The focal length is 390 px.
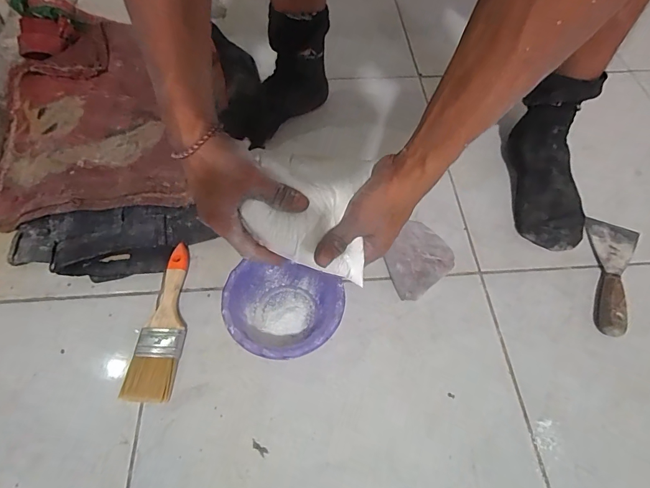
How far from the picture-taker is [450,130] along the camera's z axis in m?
0.30

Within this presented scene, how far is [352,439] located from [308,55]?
1.637 feet

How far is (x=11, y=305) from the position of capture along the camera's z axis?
468 mm

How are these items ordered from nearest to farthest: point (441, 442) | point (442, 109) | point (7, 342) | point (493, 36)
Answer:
1. point (493, 36)
2. point (442, 109)
3. point (441, 442)
4. point (7, 342)

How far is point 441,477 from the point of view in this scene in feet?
1.24

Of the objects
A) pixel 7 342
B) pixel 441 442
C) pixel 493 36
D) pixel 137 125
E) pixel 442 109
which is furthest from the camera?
pixel 137 125

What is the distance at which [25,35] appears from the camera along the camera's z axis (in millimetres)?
636

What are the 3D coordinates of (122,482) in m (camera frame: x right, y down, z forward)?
(-0.195, 0.229, 0.372)

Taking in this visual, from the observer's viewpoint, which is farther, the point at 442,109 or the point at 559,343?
the point at 559,343

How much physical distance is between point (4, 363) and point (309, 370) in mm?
342

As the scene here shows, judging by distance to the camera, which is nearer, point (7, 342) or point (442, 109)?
point (442, 109)

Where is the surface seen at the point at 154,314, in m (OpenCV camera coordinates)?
(-0.197, 0.082, 0.448)

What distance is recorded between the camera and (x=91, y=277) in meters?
0.48

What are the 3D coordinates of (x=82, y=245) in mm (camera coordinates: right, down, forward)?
(-297, 2, 474)

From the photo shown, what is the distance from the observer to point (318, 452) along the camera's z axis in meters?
0.39

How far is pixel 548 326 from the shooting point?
459 millimetres

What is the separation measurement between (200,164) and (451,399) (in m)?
0.35

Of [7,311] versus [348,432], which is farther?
[7,311]

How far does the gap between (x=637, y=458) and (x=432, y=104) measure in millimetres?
405

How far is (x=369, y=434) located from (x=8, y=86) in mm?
734

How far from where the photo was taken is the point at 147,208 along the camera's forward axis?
506 millimetres

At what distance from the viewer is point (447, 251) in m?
0.50

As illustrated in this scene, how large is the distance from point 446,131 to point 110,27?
67.8cm
